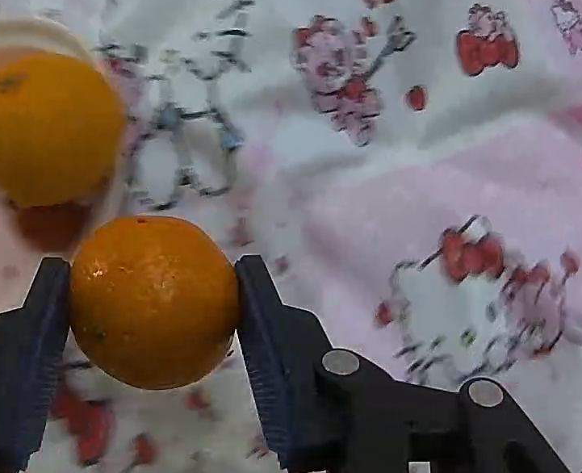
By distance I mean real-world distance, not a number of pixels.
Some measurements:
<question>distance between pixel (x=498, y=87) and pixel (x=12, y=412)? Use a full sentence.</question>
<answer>The distance separating pixel (x=498, y=87) and pixel (x=12, y=412) is roughly 18.5 centimetres.</answer>
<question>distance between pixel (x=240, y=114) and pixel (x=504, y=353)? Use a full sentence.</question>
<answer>The distance separating pixel (x=240, y=114) and pixel (x=504, y=353) is roughly 13.4 centimetres.</answer>
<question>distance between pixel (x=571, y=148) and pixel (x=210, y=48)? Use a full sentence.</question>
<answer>The distance separating pixel (x=571, y=148) and pixel (x=210, y=48) is roughly 15.5 centimetres.</answer>
